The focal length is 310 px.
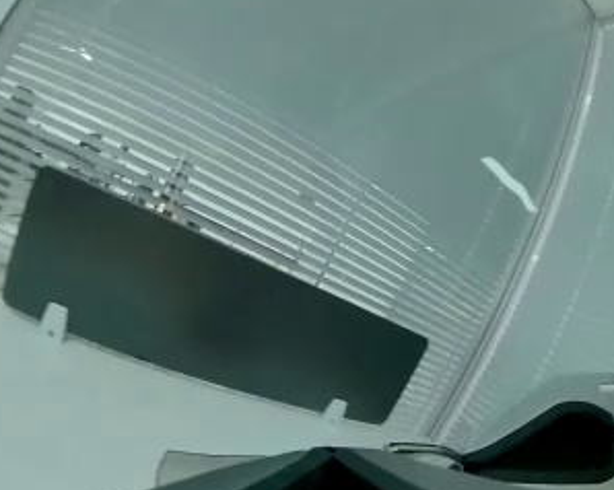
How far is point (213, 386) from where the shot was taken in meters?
0.493

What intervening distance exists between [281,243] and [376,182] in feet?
0.726

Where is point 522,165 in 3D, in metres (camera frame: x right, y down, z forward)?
(0.559, -0.229, 0.720)

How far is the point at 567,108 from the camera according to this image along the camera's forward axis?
76.1 cm

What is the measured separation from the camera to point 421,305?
664 mm

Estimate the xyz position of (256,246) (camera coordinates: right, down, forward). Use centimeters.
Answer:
(-8.8, 0.1, 54.1)

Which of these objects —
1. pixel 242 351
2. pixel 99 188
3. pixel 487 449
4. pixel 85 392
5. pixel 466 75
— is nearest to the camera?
pixel 487 449

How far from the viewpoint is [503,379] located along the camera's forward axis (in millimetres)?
645

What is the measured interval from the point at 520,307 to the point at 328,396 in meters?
0.561

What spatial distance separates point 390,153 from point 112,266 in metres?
0.530

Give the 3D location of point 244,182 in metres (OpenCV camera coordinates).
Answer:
(-0.105, -0.107, 0.527)

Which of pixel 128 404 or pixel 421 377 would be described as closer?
pixel 128 404

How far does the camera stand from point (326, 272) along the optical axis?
1.930 feet

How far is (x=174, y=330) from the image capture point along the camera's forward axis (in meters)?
0.468

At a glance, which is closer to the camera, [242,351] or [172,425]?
[172,425]

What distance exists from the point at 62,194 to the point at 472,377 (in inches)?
37.75

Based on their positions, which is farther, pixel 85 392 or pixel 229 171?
pixel 229 171

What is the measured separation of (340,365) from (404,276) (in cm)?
23.5

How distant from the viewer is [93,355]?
41.9 centimetres

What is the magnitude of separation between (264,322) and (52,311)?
1.117ft

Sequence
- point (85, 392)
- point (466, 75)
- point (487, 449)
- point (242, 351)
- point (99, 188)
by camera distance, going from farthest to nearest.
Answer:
point (466, 75) → point (242, 351) → point (99, 188) → point (85, 392) → point (487, 449)

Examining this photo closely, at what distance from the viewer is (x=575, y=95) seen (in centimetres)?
76.7

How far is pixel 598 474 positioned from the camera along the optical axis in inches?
3.31
